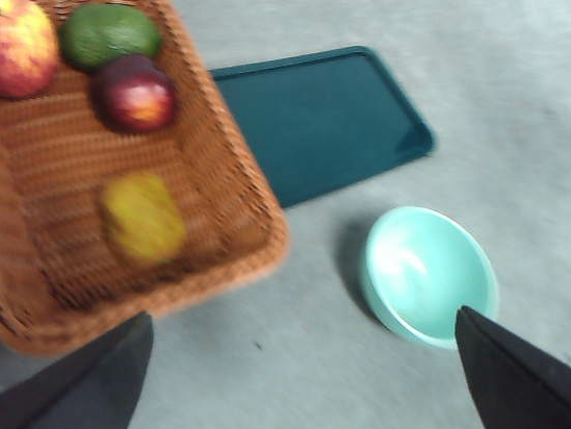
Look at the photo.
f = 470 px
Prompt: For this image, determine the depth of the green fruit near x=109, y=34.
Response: That's 391 mm.

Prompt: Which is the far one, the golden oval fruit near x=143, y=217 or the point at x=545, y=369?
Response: It would be the golden oval fruit near x=143, y=217.

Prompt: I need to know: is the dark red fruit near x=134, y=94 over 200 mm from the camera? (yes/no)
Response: yes

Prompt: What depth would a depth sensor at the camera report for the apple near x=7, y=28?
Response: About 342 mm from the camera.

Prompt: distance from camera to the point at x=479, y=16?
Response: 713 mm from the camera.

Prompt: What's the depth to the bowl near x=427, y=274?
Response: The bowl near x=427, y=274 sits about 455 mm away.

